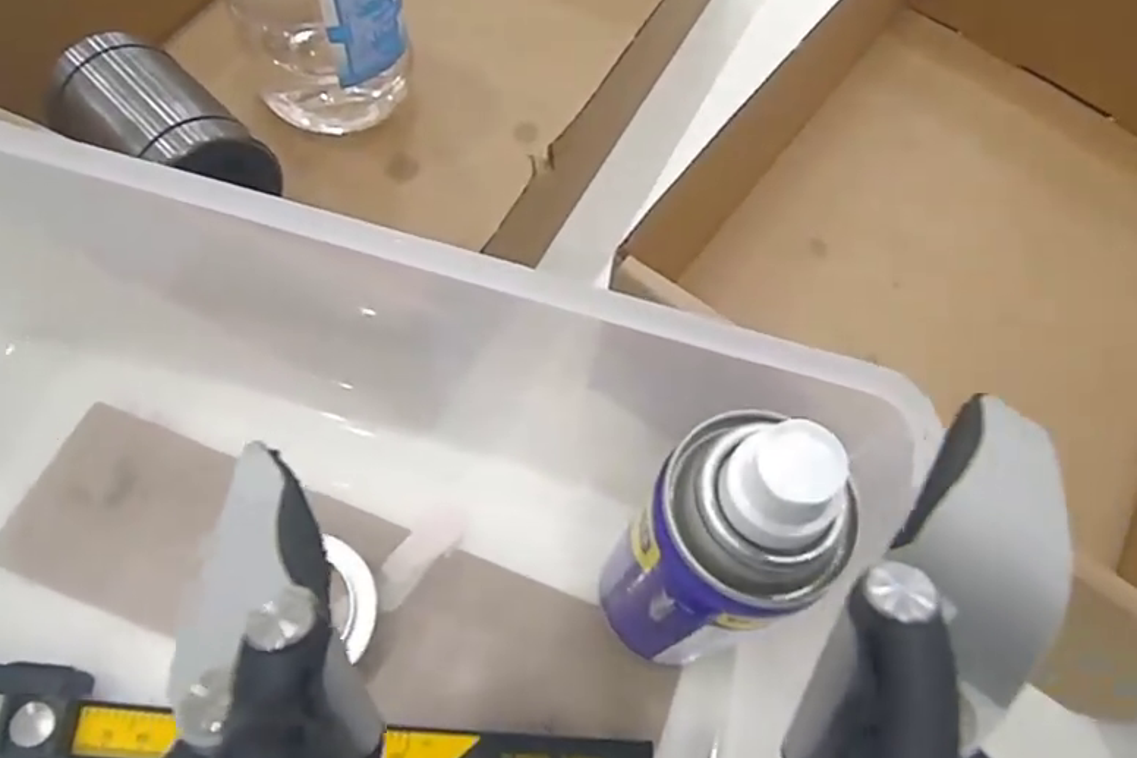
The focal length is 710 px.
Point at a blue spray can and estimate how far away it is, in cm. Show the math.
Pixel: (736, 552)
Opposite edges: (682, 439), (765, 625)
Apparent size = √((765 - 682)² + (625 - 439)²) = 204 px
Real size ≈ 4.1 cm
Distance = focal length · real size / apparent size = 710 · 4.1 / 204 = 14.3 cm
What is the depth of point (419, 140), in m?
0.30
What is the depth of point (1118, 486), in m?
0.27
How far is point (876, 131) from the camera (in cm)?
33.7
